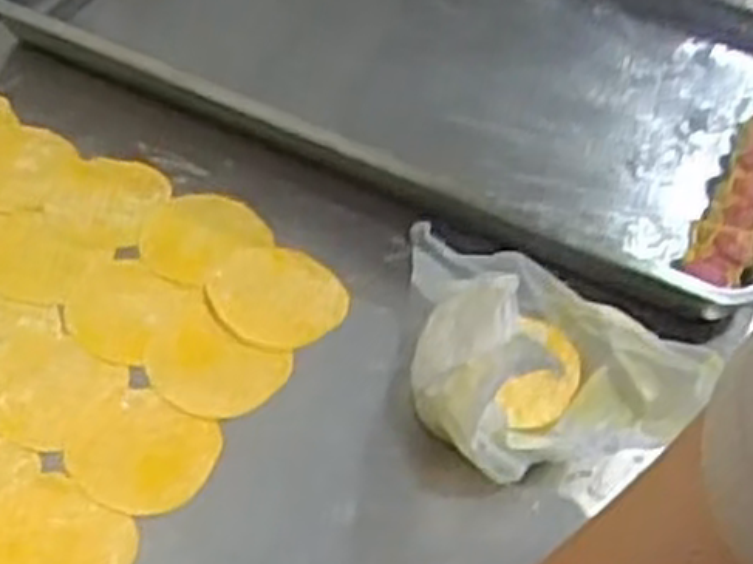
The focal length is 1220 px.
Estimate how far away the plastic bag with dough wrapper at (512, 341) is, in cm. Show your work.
Edge pixels: (408, 232), (718, 380)
True span ≈ 19.4 cm
Apparent span = sqrt((718 - 408)^2 + (380 - 232)^2) = 344 px
Depth = focal length * true span / apparent span = 1220 * 19.4 / 344 = 68.8 cm
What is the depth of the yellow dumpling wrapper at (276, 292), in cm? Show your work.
Edge pixels: (205, 296), (349, 296)
True span ≈ 9.0 cm
Apparent span = 349 - 205 = 144 px
Depth = focal length * true span / apparent span = 1220 * 9.0 / 144 = 76.2 cm
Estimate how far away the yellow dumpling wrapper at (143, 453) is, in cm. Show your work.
Edge pixels: (77, 428), (201, 488)
True span ≈ 7.7 cm
Apparent span = sqrt((201 - 77)^2 + (488 - 428)^2) = 138 px
Depth = focal length * true span / apparent span = 1220 * 7.7 / 138 = 68.1 cm
